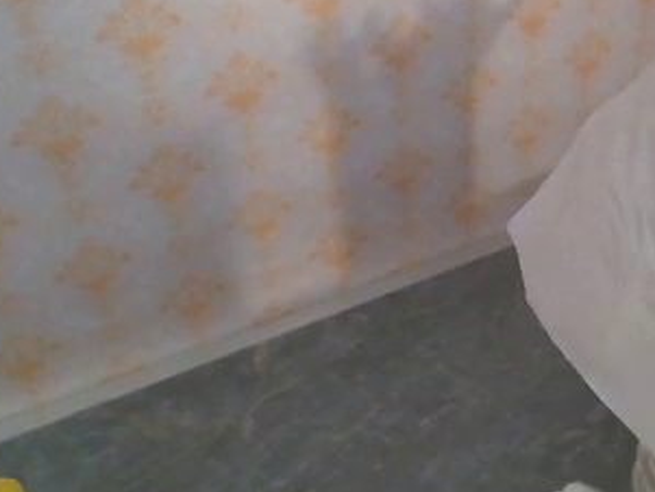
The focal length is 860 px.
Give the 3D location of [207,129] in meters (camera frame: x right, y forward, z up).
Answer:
(-0.093, 0.682, 0.092)

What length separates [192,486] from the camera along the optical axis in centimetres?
64.8

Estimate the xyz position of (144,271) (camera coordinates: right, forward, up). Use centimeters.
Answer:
(-14.9, 72.4, -2.0)

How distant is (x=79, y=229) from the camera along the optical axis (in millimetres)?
680

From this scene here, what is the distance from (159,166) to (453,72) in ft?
0.895

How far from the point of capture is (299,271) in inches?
31.42

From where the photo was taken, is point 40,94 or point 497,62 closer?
point 40,94

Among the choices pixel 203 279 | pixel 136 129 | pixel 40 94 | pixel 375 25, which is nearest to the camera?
pixel 40 94

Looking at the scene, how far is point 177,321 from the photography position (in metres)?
0.766

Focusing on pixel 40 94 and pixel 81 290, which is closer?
pixel 40 94

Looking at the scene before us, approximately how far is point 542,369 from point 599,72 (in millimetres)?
322

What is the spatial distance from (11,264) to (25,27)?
7.31 inches

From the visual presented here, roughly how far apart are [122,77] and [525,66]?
1.234ft

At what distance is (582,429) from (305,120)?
33.5 cm

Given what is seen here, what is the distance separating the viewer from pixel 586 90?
0.847m

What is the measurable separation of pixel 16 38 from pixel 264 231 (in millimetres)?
265

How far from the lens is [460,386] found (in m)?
0.704

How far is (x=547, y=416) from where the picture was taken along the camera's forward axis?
2.200ft

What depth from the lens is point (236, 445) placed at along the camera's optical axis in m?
0.675

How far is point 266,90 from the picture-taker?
0.686 m

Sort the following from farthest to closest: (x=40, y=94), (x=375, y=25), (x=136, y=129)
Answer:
(x=375, y=25) → (x=136, y=129) → (x=40, y=94)

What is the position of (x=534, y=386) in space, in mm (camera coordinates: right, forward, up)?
(171, 697, -115)

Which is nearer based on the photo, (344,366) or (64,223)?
(64,223)
